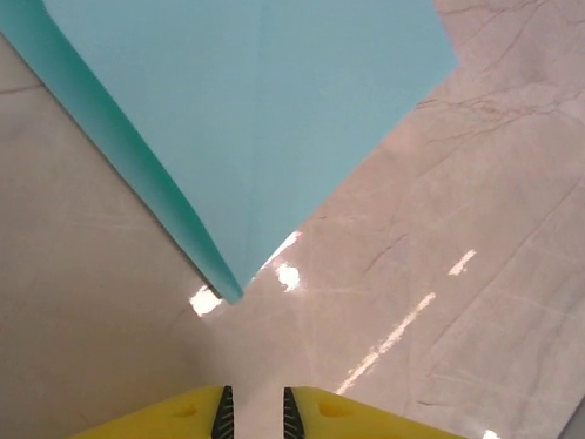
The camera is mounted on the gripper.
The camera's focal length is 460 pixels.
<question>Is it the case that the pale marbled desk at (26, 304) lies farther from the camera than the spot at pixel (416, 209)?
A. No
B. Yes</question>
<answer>A.</answer>
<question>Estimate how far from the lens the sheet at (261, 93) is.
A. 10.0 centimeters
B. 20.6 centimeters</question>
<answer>A.</answer>
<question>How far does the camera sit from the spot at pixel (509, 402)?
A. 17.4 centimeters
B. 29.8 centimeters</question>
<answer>A.</answer>
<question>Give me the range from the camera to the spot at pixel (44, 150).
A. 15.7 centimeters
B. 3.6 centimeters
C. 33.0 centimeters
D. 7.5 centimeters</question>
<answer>D.</answer>
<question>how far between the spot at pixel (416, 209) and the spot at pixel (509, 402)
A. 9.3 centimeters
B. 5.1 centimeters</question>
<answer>A.</answer>
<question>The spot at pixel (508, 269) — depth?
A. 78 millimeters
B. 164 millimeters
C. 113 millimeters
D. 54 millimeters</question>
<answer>B.</answer>
